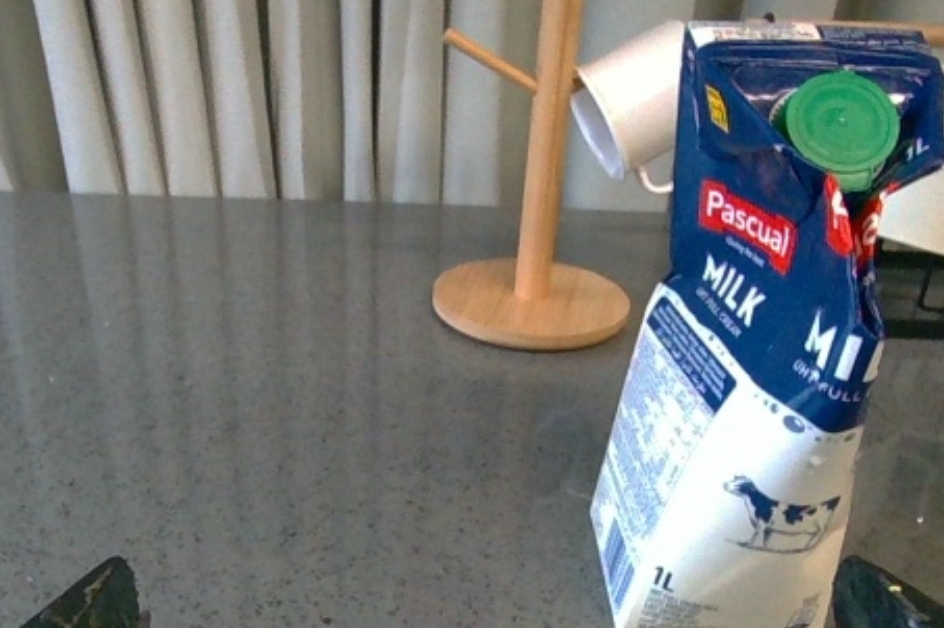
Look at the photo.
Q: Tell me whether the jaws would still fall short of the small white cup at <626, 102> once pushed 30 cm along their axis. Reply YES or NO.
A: YES
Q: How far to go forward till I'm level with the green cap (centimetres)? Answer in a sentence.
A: The remaining forward travel before the fingers are even with the green cap is 14.9 cm.
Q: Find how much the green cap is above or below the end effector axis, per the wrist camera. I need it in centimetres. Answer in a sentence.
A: To line the gripper up with the green cap in its own frame, it must move 2.4 cm up.
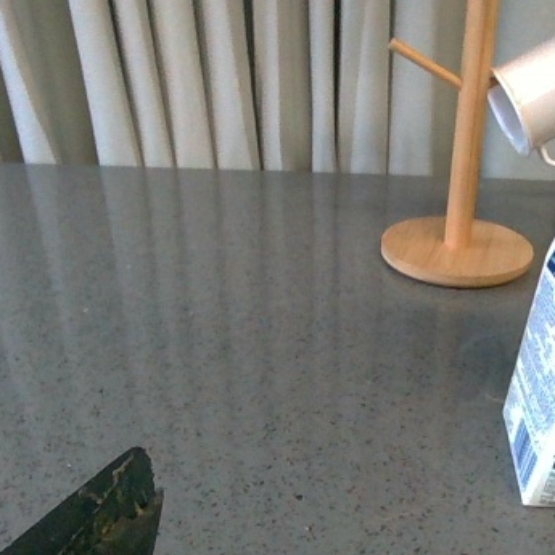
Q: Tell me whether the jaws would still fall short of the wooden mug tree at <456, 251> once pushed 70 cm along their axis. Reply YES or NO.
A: NO
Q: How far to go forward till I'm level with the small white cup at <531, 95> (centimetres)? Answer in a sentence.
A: The remaining forward travel before the fingers are even with the small white cup at <531, 95> is 39.3 cm.
